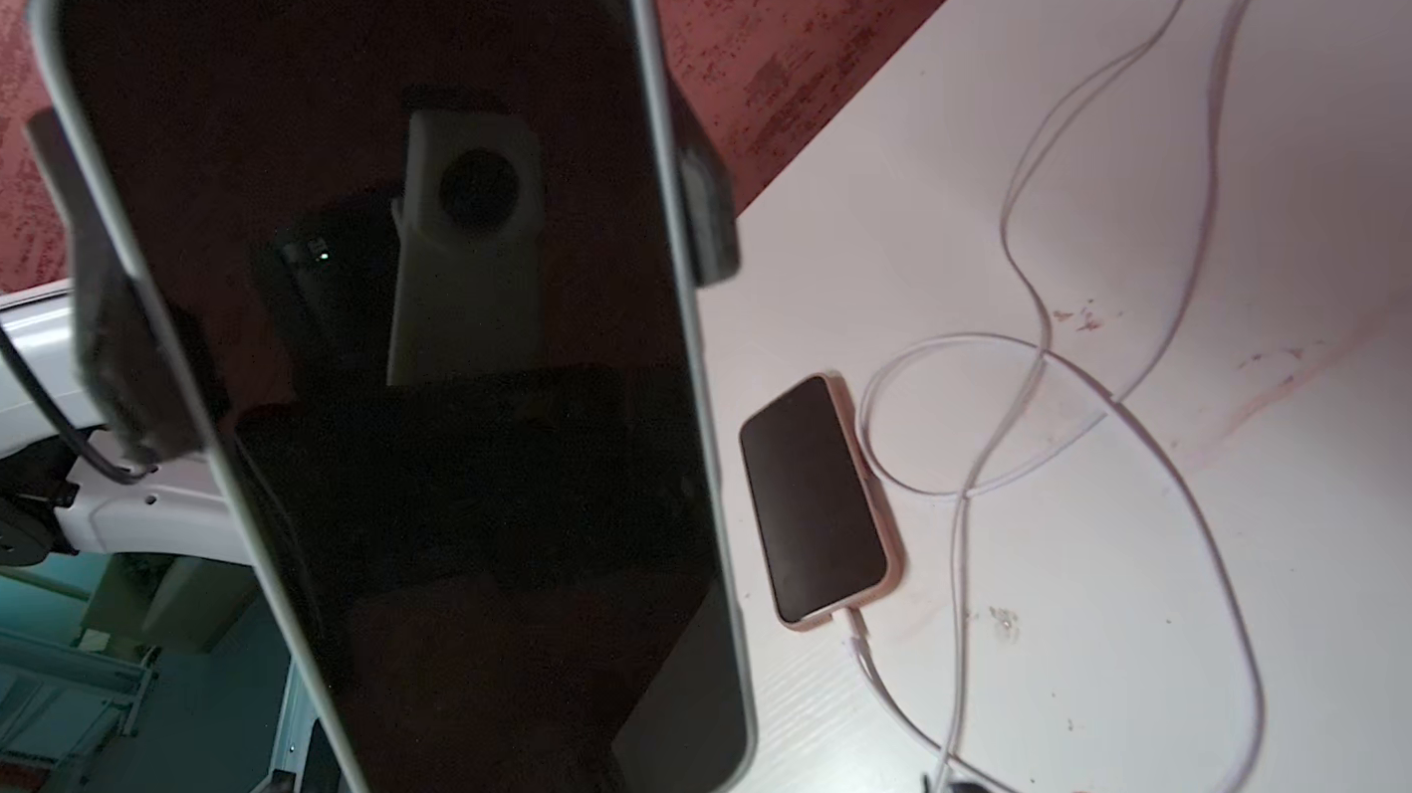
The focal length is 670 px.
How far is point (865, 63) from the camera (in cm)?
60.9
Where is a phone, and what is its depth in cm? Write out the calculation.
Pixel: (833, 558)
Endpoints: (755, 519), (873, 481)
Size in pixels = sqrt((873 - 755)^2 + (519 - 481)^2) = 124 px
Physical size: about 7.5 cm
Distance = focal length * physical size / size in pixels = 670 * 7.5 / 124 = 40.5 cm
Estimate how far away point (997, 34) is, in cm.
46.6
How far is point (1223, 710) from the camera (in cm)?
23.8
